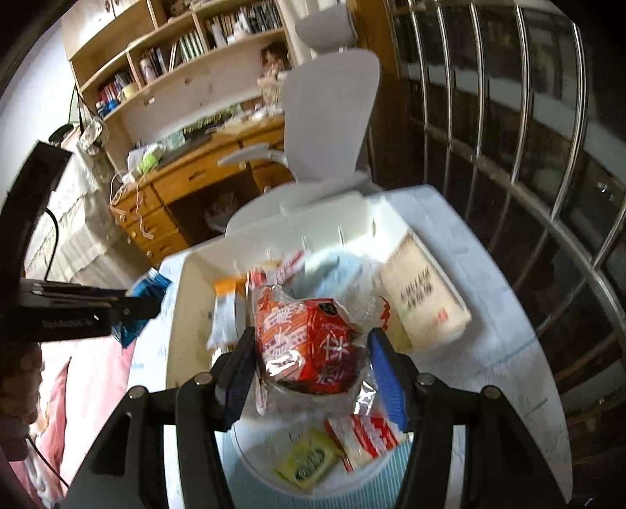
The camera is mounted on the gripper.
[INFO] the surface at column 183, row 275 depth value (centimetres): 31.8
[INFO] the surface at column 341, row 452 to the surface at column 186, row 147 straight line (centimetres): 134.4
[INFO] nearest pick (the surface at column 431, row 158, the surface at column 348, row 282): surface at column 348, row 282
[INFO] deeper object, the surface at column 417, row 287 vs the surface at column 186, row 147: surface at column 186, row 147
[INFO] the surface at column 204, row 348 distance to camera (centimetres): 29.6
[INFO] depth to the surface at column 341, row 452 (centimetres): 19.8
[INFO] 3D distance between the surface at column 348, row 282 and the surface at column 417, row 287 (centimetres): 10.0
